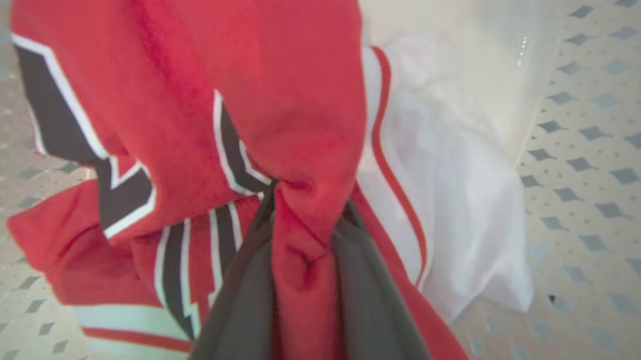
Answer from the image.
Input: Does the camera see the surface at (623, 48) from a shorter distance than the surface at (61, 320)?
1) No
2) Yes
Output: 2)
Input: Distance of the surface at (12, 312) from the lens?
1) 2.0 centimetres
2) 3.6 centimetres
3) 6.4 centimetres
4) 11.5 centimetres
Output: 4)
Input: Kindly provide the distance between the surface at (12, 312) and the surface at (477, 45).
1) 23.8 centimetres
2) 51.8 centimetres
Output: 1)
